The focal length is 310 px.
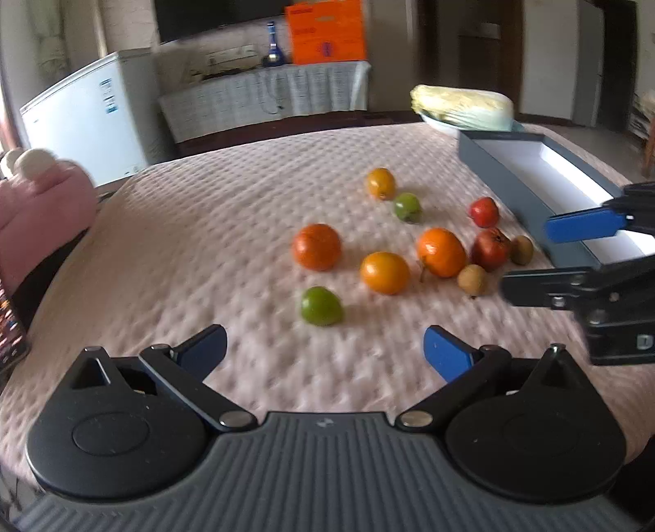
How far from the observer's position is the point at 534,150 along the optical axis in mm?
391

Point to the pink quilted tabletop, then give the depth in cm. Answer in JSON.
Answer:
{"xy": [205, 229], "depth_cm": 30.4}

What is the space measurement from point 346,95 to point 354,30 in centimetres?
41.1

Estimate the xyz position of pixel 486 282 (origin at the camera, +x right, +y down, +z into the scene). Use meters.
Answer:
(0.124, 0.020, 0.212)

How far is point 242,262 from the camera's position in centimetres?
26.6

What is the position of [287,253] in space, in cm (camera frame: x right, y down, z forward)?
(-3.4, -0.3, 27.1)

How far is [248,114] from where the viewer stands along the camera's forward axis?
162.6cm

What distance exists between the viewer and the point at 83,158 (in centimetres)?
134.3

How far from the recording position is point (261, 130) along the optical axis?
5.483 feet

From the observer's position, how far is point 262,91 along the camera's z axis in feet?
5.039

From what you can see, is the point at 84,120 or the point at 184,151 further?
the point at 184,151

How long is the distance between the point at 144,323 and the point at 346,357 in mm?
169

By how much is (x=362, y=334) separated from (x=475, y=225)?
16.8 cm

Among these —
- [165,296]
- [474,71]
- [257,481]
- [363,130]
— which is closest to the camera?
[257,481]

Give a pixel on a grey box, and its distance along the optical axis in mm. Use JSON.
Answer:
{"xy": [491, 164], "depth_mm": 313}

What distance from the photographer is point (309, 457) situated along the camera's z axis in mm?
47

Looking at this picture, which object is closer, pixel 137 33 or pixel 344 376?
pixel 344 376

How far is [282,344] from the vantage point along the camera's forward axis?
20.6cm

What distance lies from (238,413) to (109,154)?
1933 millimetres

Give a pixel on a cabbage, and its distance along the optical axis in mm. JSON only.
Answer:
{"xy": [463, 107], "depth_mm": 457}
